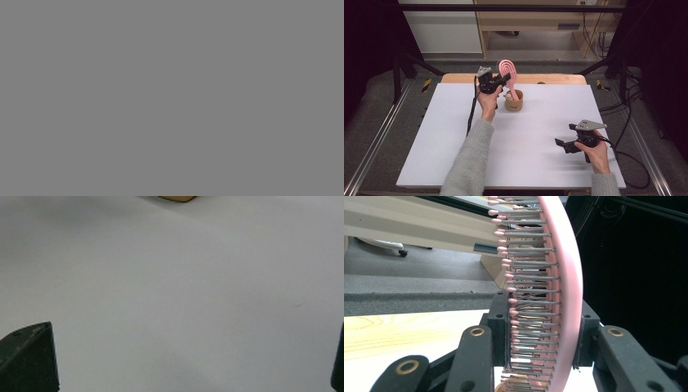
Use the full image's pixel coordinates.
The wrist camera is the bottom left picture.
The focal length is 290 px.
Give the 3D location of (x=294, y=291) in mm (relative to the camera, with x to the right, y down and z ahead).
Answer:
(84, -2, 197)

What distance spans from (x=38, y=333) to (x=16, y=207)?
0.989ft

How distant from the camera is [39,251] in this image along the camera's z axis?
258 mm

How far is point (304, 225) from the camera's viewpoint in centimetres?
25.0

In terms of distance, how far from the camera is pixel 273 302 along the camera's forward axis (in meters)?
0.19

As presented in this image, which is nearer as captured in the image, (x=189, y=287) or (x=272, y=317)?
(x=272, y=317)

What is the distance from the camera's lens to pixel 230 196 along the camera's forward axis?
296 millimetres

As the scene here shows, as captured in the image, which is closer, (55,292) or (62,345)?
(62,345)

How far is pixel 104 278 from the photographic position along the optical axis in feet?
0.73

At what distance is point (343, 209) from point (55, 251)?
0.851ft

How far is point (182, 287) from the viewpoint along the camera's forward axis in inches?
8.23

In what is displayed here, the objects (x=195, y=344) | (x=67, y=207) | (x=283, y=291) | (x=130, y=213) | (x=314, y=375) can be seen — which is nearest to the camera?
(x=314, y=375)

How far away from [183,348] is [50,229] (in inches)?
7.64

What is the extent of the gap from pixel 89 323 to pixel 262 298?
11.8cm

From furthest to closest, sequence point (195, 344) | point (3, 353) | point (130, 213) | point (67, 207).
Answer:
point (67, 207)
point (130, 213)
point (195, 344)
point (3, 353)

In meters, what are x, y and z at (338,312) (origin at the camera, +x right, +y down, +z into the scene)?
(0.105, 0.012, 0.181)

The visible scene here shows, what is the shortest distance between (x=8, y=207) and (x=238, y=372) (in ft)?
1.03

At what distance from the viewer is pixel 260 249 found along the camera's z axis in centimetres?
23.2

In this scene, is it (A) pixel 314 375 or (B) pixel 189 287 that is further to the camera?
(B) pixel 189 287

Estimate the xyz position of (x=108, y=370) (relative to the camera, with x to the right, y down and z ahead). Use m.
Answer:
(-0.038, 0.045, 0.165)

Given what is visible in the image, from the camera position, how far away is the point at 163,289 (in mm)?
209

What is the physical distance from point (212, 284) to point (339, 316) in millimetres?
84

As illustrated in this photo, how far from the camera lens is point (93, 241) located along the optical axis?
26.1 cm
